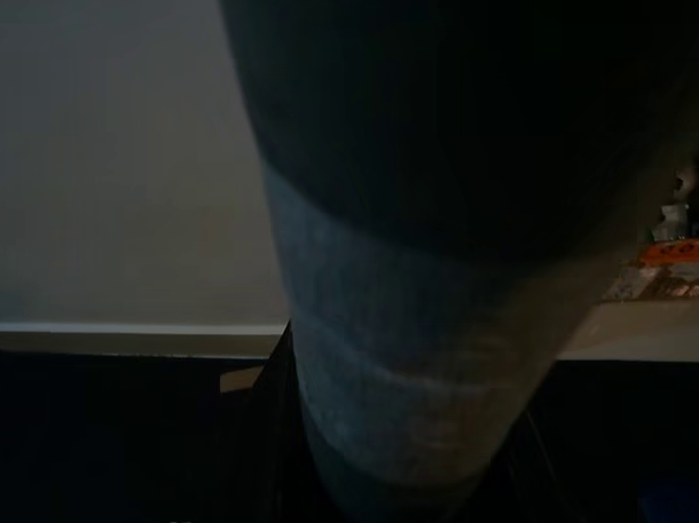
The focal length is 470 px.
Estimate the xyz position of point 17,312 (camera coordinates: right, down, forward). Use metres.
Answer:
(-0.522, 0.081, 0.721)

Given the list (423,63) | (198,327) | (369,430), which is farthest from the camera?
(198,327)

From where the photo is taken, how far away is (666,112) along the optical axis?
0.041m

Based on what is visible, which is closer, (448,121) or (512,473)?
(448,121)

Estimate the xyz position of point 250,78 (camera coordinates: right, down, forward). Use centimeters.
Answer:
(-1.0, -1.9, 4.7)

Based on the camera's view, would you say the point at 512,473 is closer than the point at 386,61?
No

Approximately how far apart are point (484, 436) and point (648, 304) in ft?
2.946

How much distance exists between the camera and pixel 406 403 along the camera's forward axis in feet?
0.186

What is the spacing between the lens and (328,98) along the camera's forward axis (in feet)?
0.139

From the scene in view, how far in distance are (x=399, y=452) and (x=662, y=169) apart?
45 millimetres

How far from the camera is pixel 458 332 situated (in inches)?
1.99

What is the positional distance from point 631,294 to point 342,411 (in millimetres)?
875

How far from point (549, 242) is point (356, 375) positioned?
0.089 ft

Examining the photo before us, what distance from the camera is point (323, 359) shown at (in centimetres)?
6.0

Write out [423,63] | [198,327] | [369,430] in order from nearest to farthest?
1. [423,63]
2. [369,430]
3. [198,327]

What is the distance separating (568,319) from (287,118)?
39 mm

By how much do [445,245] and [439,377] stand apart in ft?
0.057

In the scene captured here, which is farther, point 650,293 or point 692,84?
point 650,293

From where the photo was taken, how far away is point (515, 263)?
46mm

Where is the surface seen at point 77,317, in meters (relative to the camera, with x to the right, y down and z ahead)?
(-0.429, 0.089, 0.724)

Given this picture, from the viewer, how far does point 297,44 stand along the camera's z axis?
0.042m

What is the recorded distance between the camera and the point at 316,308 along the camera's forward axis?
57 millimetres

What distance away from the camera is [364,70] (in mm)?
40
